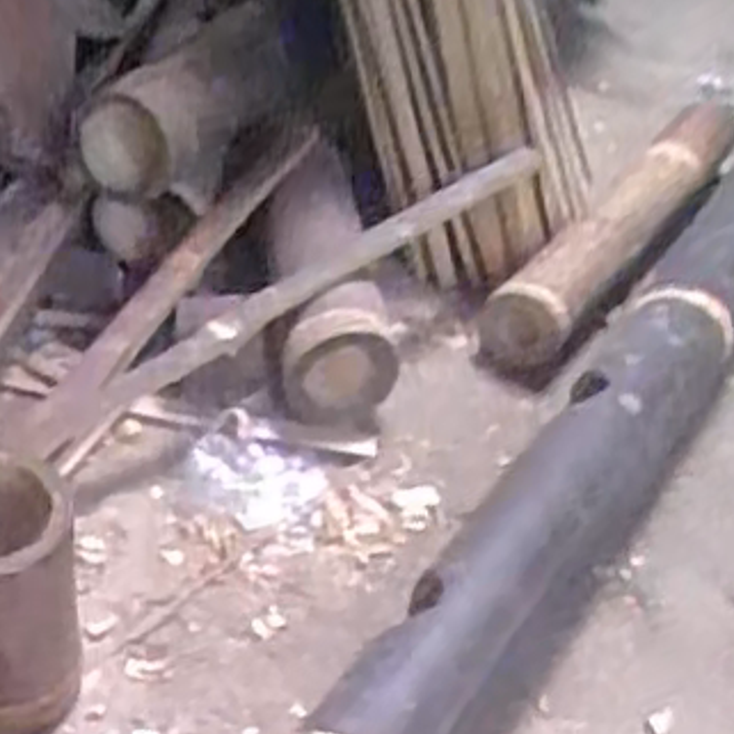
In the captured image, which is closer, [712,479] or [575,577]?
[575,577]

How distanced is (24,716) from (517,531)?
268 mm

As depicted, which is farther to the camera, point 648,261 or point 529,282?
point 648,261

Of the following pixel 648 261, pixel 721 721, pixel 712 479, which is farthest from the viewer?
pixel 648 261

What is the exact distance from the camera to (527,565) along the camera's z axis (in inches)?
28.13

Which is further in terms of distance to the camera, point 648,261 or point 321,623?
point 648,261

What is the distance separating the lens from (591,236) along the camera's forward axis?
989 millimetres

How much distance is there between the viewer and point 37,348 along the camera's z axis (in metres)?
0.873

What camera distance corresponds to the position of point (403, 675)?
0.632 meters

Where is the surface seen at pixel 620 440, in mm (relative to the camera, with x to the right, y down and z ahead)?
(140, 41, 795)

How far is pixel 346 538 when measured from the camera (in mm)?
816

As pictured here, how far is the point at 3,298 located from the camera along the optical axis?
84.5cm

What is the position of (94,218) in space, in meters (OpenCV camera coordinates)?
(-0.171, -0.093, 0.892)

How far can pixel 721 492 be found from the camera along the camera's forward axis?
870 millimetres

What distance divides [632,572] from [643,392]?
4.18 inches

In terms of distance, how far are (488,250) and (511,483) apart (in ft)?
1.018

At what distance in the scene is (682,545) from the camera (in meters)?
0.831

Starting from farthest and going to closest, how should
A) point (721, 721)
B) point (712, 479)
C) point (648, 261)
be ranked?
1. point (648, 261)
2. point (712, 479)
3. point (721, 721)

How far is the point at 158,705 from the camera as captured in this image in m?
0.698

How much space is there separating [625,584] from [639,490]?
62mm

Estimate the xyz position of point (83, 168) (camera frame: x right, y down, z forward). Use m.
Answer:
(-0.179, -0.125, 0.900)

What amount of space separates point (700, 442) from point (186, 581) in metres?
0.340

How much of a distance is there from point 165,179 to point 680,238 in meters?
0.373
